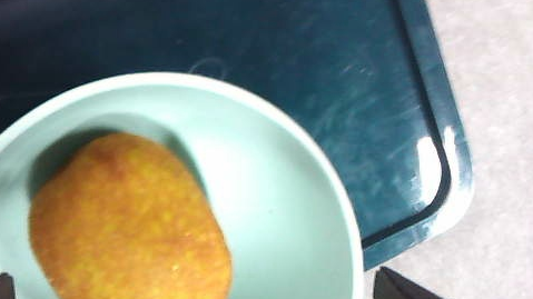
Can you see if the orange-brown fruit located at [130, 243] is left of the fingertips?

Yes

How far past the fingertips, in the pointing direction, is the orange-brown fruit located at [130, 243] (centimetres)? No need to be exact.

2 cm

